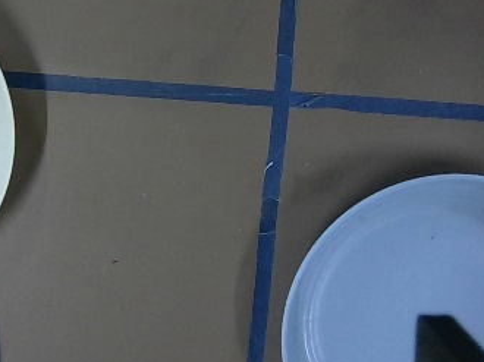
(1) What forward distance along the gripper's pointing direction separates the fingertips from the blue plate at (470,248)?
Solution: Roughly 26.1 centimeters.
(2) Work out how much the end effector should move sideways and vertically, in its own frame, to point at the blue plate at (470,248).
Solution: Right: 18.6 centimeters, down: 7.2 centimeters.
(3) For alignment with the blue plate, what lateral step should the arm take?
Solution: Right: 18.6 centimeters.
